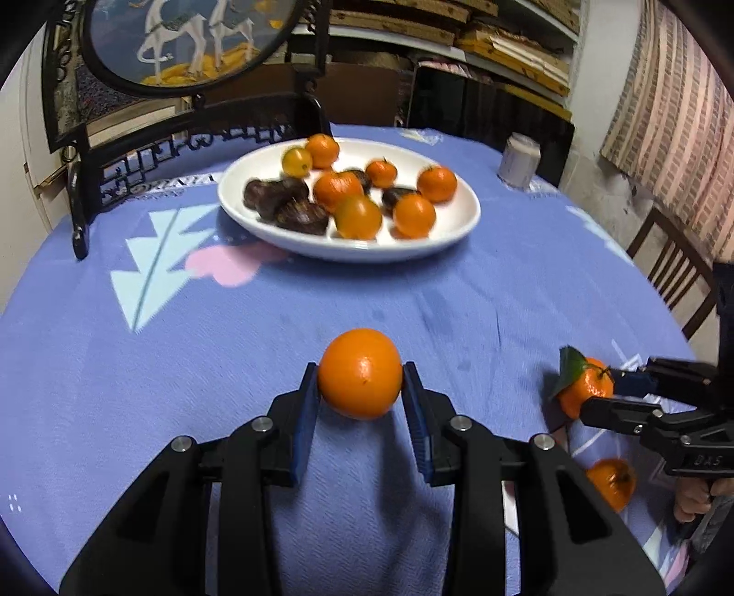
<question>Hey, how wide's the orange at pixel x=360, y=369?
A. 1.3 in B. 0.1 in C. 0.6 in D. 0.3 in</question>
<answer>A</answer>
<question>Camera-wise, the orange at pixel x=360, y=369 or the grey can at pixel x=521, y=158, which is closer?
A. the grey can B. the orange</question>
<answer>B</answer>
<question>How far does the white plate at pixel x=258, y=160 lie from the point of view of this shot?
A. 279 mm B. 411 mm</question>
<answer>A</answer>
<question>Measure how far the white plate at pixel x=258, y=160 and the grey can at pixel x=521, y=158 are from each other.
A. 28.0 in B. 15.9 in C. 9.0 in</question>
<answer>B</answer>
